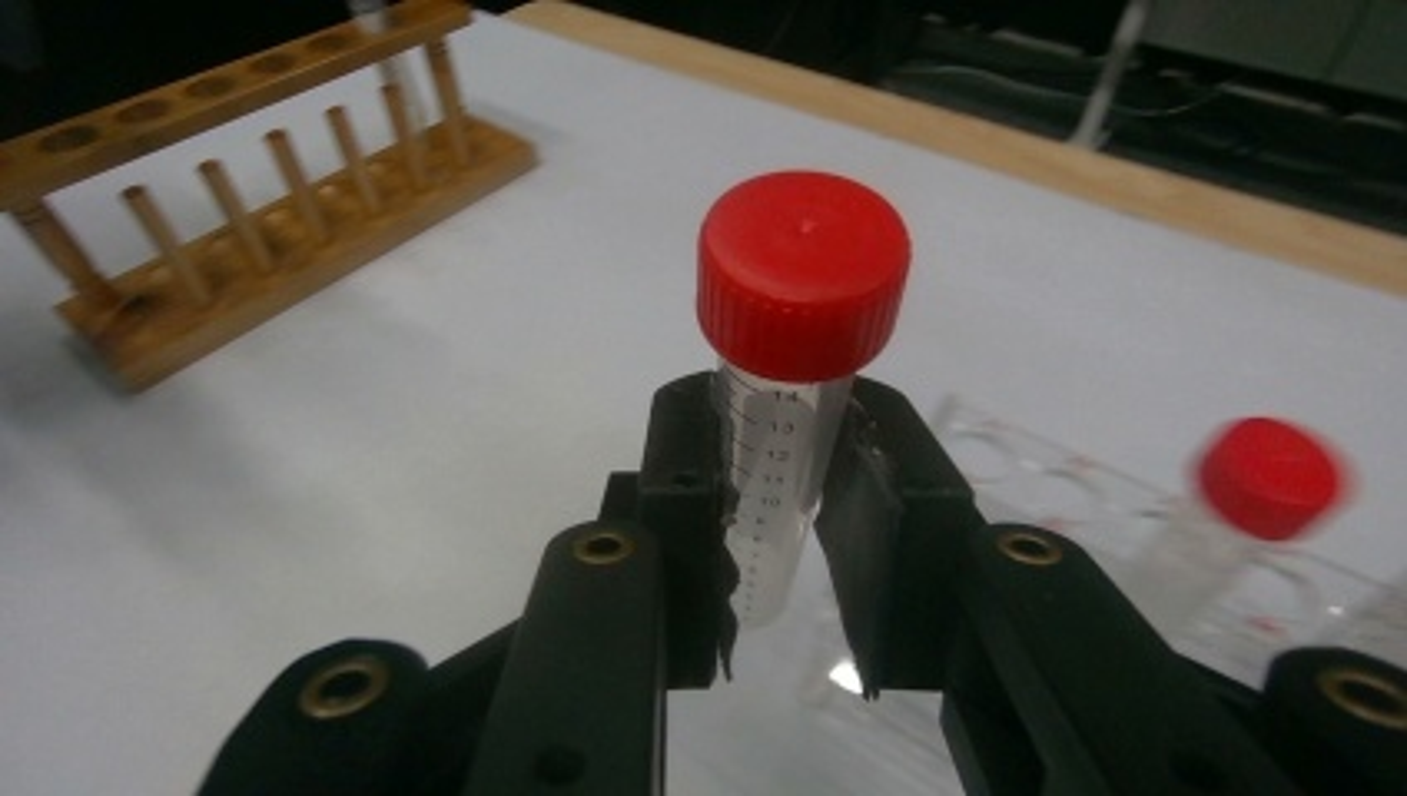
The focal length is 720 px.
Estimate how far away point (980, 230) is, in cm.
38.7
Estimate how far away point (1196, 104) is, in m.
1.69
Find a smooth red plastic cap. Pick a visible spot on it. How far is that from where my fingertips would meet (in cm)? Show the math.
Where the fingertips would meet: pixel (759, 439), depth ≈ 11.2 cm
Smooth red plastic cap: pixel (804, 237), depth ≈ 6.1 cm
Forward = object depth - fingertip depth = 6.1 - 11.2 = -5.1 cm
Right of the fingertips ≈ 0.0 cm
Down from the fingertips ≈ -2.0 cm
Straight-line distance = √(forward² + right² + down²) = √((-5.1)² + 0.0² + (-2.0)²) = 5.5 cm
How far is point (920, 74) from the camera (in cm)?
188.6
